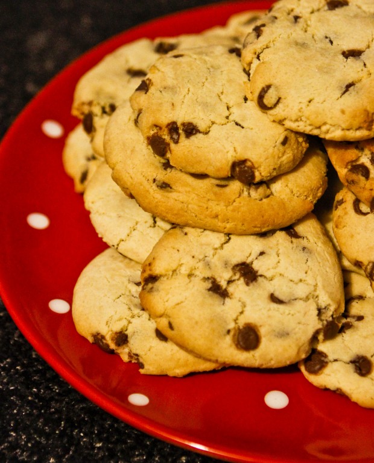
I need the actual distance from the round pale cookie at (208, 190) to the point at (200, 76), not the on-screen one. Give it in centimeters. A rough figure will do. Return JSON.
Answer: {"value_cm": 4}
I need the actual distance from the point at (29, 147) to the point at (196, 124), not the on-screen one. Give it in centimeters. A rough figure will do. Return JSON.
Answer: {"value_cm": 10}
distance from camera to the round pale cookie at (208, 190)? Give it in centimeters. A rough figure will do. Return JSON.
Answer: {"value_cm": 28}
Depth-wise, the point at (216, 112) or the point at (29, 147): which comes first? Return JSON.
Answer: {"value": "point at (216, 112)"}
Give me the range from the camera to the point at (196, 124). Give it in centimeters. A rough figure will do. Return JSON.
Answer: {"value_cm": 28}
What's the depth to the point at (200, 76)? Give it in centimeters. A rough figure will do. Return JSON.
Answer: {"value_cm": 29}
